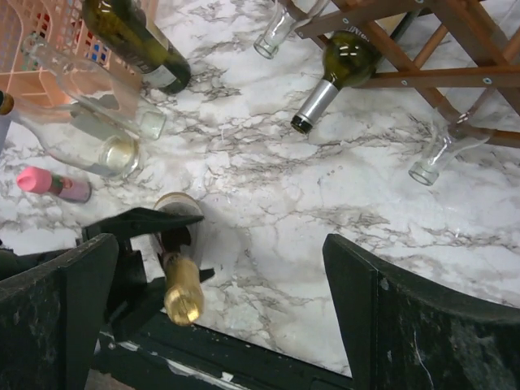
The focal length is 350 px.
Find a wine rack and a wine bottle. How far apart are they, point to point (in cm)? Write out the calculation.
Wine rack: pixel (467, 22), depth ≈ 28.9 cm
Wine bottle: pixel (118, 22), depth ≈ 46.9 cm
Difference across the image ≈ 36.0 cm
Depth difference = 46.9 − 28.9 = 18.0 cm
Total distance = √(difference across the image² + depth difference²) = √(36.0² + 18.0²) = 40.2 cm
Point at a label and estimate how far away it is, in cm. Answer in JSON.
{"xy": [161, 77], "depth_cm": 57.8}
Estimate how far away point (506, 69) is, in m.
0.304
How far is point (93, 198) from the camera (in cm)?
66.0
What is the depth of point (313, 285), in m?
0.489
